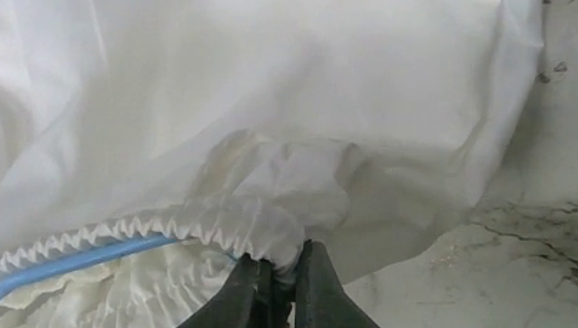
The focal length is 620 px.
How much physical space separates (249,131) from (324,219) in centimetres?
9.4

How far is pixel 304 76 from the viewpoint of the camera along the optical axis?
0.855 feet

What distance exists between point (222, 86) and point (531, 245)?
146 mm

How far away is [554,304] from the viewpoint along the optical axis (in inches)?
9.81

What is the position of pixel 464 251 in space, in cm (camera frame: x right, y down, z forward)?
(7.5, 3.7, 26.2)

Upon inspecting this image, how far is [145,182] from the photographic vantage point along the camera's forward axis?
26.2 cm

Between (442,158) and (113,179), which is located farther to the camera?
(113,179)

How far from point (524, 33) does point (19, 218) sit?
0.715 feet

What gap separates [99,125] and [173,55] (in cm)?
4.4

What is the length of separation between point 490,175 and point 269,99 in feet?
0.31

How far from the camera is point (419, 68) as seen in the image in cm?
24.6

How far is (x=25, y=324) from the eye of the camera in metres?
0.22

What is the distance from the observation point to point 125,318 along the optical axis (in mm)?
196

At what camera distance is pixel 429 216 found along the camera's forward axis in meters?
0.23

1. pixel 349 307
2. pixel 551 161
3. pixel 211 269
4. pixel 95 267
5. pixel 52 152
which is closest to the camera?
pixel 349 307

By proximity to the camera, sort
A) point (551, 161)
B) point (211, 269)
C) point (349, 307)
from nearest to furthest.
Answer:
1. point (349, 307)
2. point (211, 269)
3. point (551, 161)

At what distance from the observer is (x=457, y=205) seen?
0.24 m

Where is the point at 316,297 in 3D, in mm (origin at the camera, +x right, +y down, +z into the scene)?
(5, 22, 104)

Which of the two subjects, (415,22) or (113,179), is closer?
(415,22)

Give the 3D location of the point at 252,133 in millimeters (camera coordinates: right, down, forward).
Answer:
(-15, -12, 260)

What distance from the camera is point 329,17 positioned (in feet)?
0.85

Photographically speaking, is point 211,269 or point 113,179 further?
point 113,179
